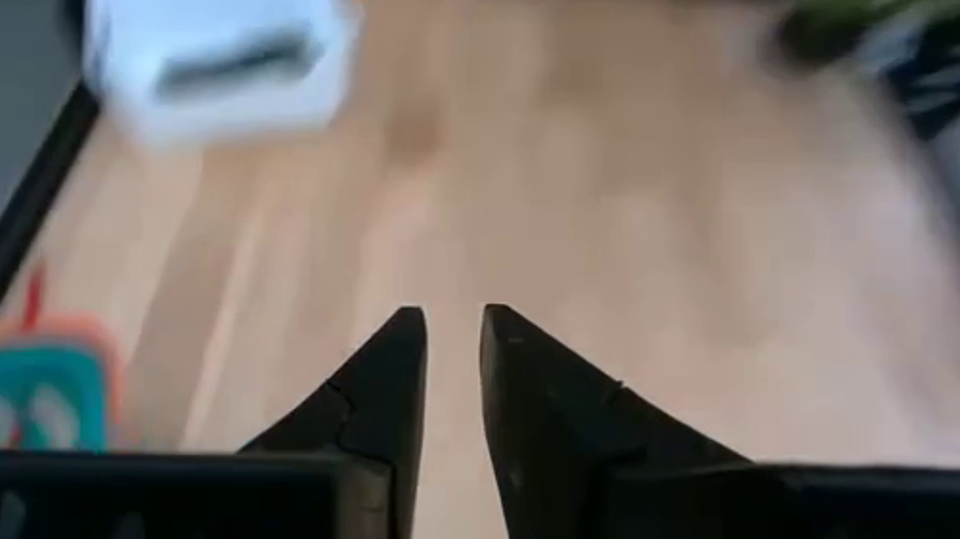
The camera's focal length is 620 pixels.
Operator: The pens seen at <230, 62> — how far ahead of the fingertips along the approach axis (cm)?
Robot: Approx. 41.9 cm
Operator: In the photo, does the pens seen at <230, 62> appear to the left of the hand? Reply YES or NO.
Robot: YES
